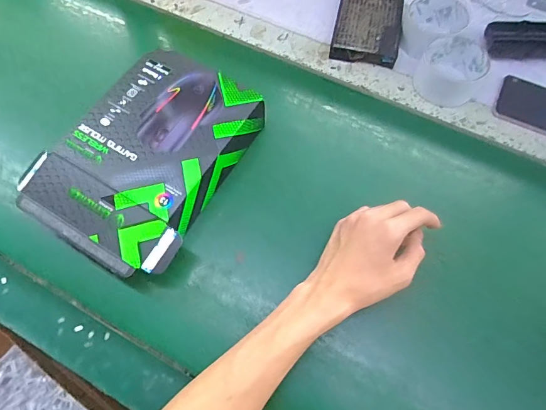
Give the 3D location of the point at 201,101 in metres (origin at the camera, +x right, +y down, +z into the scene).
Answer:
(-0.081, -0.117, 0.431)

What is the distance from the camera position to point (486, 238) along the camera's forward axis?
1.440ft

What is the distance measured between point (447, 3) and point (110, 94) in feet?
1.500

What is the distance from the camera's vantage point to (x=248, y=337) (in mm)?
342

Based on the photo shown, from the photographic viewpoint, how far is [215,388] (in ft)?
1.039

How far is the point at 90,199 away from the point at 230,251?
0.511ft

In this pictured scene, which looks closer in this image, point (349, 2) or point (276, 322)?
point (276, 322)

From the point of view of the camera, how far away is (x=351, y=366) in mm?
384

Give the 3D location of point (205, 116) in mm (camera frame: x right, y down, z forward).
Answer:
(-76, -99, 423)

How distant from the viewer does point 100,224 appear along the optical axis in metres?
0.383

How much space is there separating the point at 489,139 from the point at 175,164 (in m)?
0.387

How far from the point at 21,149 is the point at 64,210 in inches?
6.03

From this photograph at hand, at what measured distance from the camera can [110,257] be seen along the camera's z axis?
37.4cm

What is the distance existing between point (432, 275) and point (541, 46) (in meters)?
0.393

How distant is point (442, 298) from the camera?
0.420 metres

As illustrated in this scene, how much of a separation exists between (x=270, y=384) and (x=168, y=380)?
0.352ft

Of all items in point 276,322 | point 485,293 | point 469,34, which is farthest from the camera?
point 469,34

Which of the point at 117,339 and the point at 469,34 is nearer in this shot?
the point at 117,339

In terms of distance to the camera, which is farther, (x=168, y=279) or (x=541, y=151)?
(x=541, y=151)

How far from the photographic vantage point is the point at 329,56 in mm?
526

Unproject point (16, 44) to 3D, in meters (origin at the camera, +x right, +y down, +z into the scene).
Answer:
(-0.377, -0.235, 0.557)

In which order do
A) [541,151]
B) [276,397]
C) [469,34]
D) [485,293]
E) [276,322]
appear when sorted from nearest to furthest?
1. [276,322]
2. [276,397]
3. [485,293]
4. [541,151]
5. [469,34]

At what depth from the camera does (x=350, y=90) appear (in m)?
0.513
